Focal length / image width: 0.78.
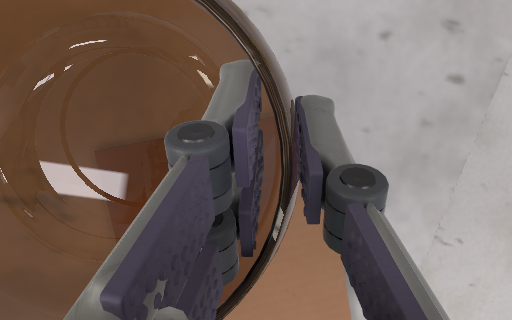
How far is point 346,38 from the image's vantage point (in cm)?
27.3

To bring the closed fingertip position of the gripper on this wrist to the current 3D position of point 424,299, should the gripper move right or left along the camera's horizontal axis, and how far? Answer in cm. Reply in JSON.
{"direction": "right", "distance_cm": 2.1}

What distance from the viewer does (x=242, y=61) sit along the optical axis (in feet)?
0.43

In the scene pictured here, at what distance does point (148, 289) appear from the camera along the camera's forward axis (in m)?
0.06

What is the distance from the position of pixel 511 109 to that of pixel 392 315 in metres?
0.29

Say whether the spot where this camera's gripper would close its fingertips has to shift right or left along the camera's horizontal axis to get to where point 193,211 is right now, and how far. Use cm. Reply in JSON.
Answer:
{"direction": "left", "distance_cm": 2.0}

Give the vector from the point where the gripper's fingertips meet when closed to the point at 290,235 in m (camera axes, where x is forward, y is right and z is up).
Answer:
(0.149, 0.017, -0.059)

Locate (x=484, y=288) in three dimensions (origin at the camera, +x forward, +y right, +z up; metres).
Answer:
(0.320, 0.183, -0.103)

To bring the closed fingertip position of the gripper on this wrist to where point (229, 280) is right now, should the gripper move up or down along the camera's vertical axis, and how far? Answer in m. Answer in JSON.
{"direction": "down", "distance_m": 0.040}

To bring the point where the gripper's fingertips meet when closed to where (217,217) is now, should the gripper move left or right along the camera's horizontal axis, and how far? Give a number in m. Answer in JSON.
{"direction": "left", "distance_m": 0.018}

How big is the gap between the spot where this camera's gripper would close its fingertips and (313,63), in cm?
15.5

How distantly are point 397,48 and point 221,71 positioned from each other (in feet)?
0.64

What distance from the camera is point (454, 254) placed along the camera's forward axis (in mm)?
311

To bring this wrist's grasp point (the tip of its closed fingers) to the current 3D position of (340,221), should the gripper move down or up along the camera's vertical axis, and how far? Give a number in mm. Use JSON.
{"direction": "down", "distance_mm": 21}

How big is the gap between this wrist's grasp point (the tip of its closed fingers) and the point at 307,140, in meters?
0.02

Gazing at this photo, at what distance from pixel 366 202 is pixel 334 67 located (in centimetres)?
19.9

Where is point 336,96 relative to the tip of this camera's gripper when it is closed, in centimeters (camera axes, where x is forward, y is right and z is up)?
(14.5, 4.8, 3.8)

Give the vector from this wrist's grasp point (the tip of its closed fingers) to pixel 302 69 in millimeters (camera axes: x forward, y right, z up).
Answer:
(138, 24, 55)

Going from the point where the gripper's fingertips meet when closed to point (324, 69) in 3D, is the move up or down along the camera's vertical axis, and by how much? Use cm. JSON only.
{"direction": "up", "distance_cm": 5.6}

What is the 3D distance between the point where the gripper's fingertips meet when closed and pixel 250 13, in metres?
0.16
